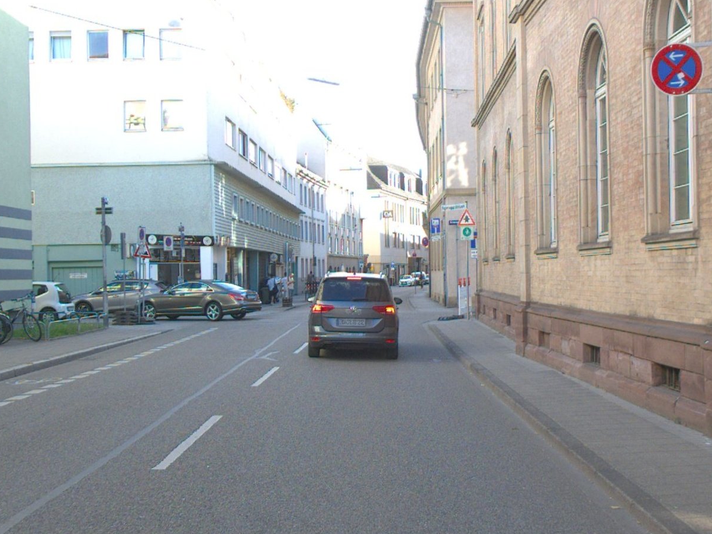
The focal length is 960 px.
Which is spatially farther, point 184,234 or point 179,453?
point 184,234

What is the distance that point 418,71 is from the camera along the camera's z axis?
56775mm

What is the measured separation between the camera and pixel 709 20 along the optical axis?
355 inches

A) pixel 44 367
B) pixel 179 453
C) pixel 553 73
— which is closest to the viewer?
pixel 179 453

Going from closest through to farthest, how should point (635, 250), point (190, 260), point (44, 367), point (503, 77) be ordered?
1. point (635, 250)
2. point (44, 367)
3. point (503, 77)
4. point (190, 260)

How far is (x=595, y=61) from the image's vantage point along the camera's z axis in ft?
43.8

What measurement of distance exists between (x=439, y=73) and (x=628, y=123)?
35725 mm

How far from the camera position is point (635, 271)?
1128 centimetres

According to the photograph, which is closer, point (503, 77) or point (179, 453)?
point (179, 453)

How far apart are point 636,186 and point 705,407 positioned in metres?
3.11

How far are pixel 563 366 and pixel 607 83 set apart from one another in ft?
13.3

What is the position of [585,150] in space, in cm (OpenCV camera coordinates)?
(324, -157, 1347)

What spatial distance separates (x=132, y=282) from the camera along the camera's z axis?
128 feet

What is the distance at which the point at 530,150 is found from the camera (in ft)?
56.1

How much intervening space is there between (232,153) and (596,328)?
37.4 metres

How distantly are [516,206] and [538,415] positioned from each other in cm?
1157

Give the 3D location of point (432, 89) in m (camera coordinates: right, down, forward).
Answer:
(4.15, -9.18, 52.05)

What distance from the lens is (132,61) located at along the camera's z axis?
140ft

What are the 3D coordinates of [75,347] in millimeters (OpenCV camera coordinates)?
(-6371, 1745, 21759)

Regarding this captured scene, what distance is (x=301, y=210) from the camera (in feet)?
247

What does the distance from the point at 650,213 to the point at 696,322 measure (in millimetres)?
1747

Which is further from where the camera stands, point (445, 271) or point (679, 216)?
point (445, 271)

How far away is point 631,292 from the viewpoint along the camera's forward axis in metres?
11.5
